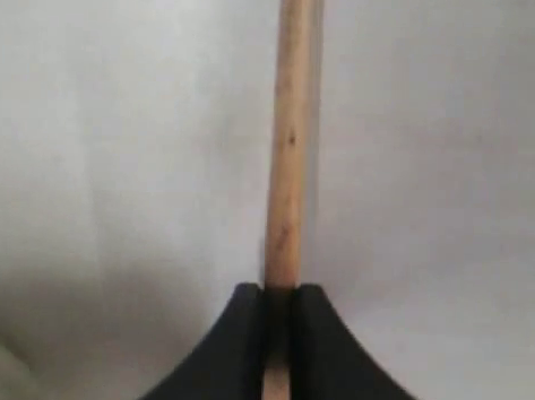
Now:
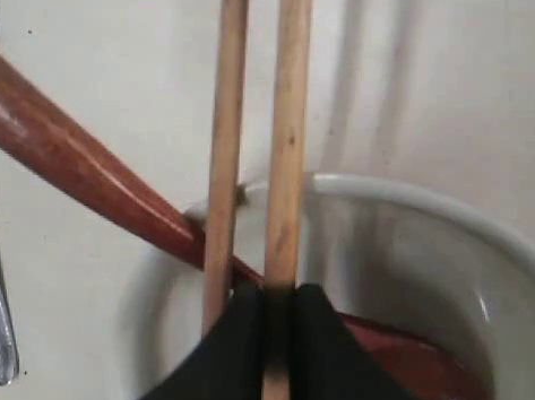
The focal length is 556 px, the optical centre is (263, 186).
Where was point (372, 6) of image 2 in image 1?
out of view
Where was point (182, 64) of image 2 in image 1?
out of view
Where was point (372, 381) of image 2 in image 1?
on the gripper
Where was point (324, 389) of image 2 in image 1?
on the gripper
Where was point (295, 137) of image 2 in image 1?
moved
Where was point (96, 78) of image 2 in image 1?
out of view
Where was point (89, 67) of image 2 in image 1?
out of view
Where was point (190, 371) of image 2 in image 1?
on the gripper
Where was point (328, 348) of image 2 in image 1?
on the gripper
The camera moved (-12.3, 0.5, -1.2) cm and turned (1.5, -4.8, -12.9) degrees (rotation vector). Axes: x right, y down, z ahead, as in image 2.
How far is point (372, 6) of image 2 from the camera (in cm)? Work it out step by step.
In image 1: out of view, so can't triangulate
Depth ≈ 15.6 cm
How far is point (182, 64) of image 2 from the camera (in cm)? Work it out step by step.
In image 1: out of view, so can't triangulate
Depth ≈ 17.8 cm
